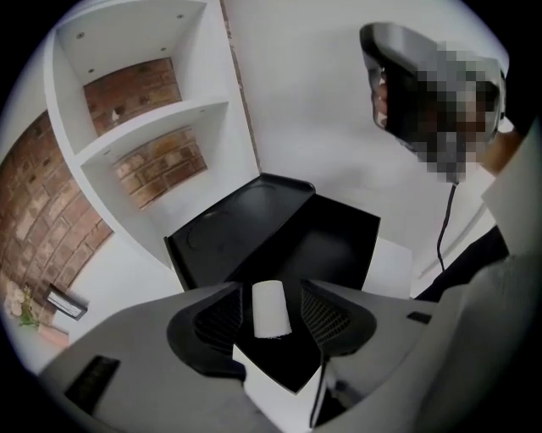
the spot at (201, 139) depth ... 332 mm.
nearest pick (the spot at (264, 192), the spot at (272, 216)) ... The spot at (272, 216).
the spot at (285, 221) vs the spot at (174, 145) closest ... The spot at (285, 221).
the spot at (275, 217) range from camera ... 188 mm.
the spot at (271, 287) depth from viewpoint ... 133 mm.
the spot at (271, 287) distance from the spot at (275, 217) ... 96 mm.
